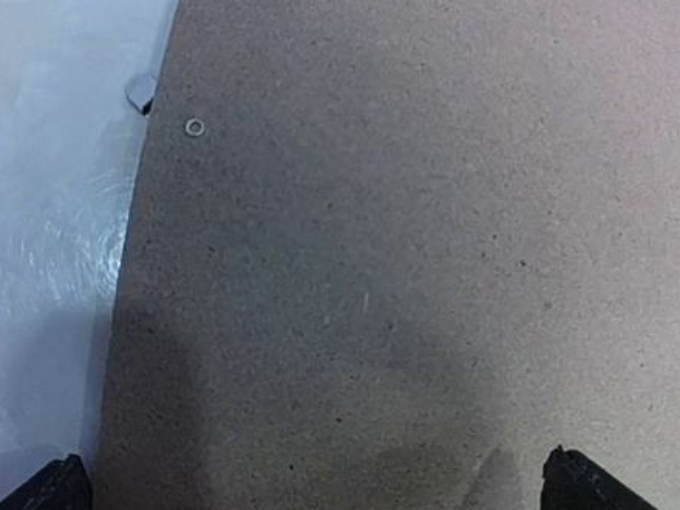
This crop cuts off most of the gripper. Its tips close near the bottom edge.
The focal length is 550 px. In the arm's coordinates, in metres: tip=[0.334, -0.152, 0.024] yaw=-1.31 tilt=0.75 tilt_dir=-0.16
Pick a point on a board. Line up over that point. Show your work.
Board: pixel (430, 161)
Going straight down, the gripper lands at: (300, 484)
Offset right in the image ~ 0.032 m
Offset up in the image ~ 0.070 m
Image right, in the arm's axes = (cos(yaw), sin(yaw)) = (cos(-1.31), sin(-1.31)) = (0.258, -0.966)
Image up, in the arm's axes = (-sin(yaw), cos(yaw)) = (0.966, 0.258)
Move = offset right * image right + offset up * image up = 0.032 * (0.258, -0.966) + 0.070 * (0.966, 0.258) = (0.076, -0.013) m
New position = tip + move = (0.334, -0.152) + (0.076, -0.013) = (0.410, -0.165) m
Length of the move = sqrt(0.076**2 + (-0.013)**2) = 0.077 m
Already lined up (within 0.02 m)? 0.077 >= 0.02, so no
